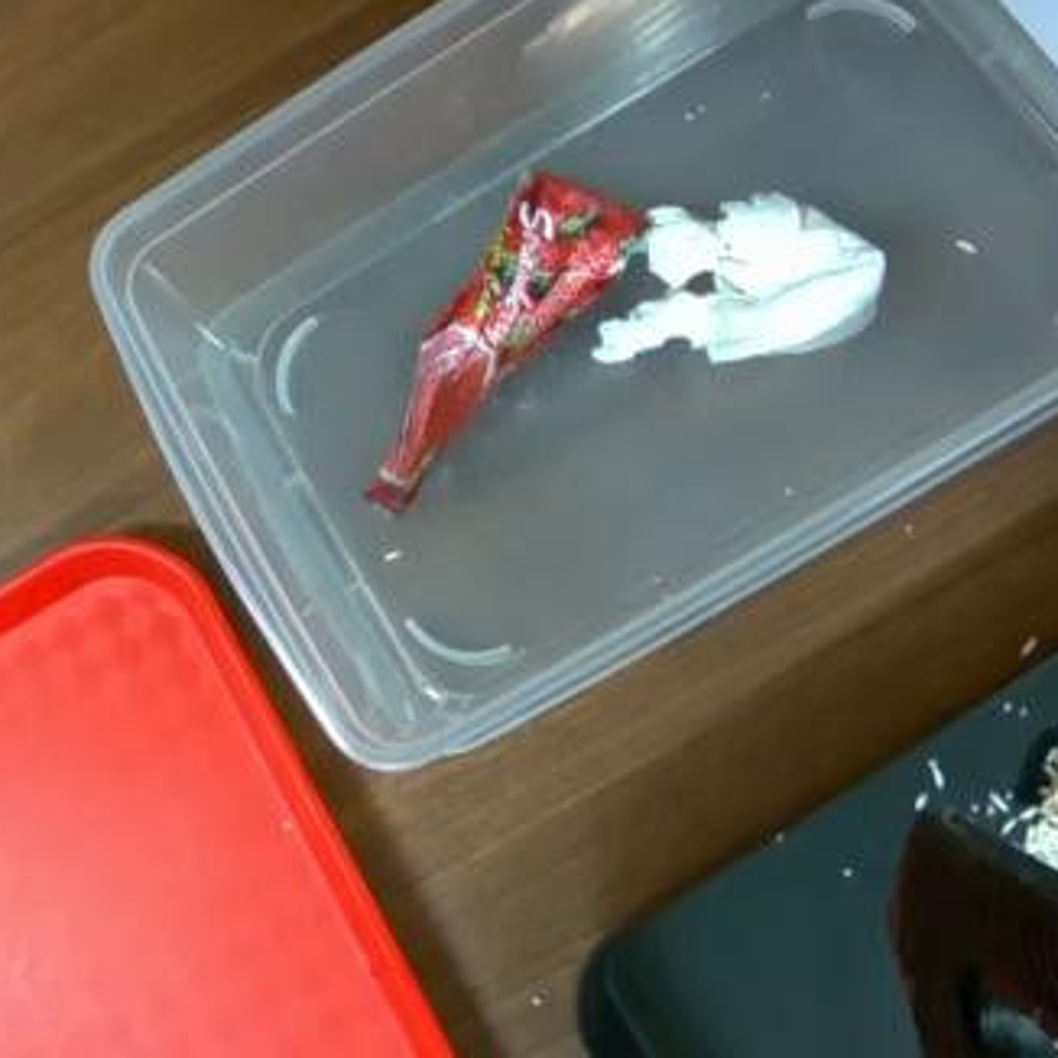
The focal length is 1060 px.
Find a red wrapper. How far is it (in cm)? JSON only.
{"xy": [550, 267], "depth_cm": 37.1}
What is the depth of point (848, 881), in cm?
33.9
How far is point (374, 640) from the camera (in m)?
0.376
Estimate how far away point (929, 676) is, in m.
0.347
